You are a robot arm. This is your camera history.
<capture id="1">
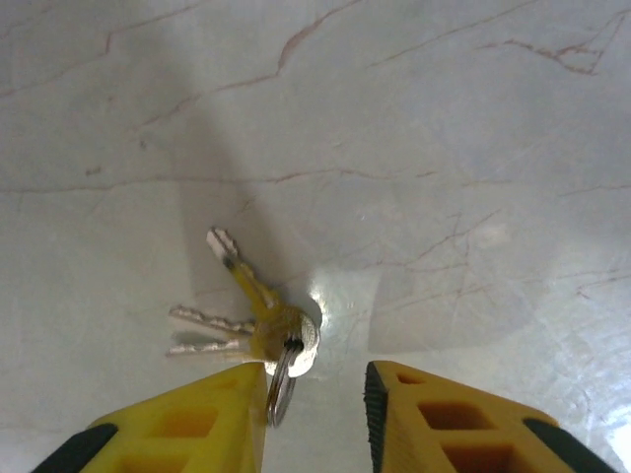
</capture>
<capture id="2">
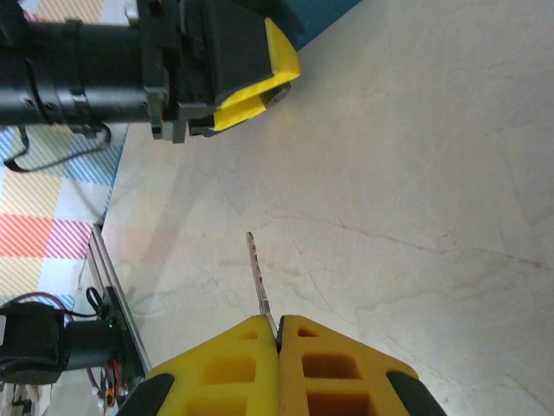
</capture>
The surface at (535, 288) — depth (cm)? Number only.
12.9
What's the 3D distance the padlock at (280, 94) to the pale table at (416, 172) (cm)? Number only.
11.1
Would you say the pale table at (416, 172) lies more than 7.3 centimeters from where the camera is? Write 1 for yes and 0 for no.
1
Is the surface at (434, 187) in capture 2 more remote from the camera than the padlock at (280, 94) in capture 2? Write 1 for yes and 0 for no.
0
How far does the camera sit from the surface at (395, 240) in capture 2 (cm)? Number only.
17.8
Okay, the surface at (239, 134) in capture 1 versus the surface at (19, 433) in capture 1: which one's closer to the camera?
surface at (239, 134) in capture 1
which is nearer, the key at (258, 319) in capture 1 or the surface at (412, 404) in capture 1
surface at (412, 404) in capture 1
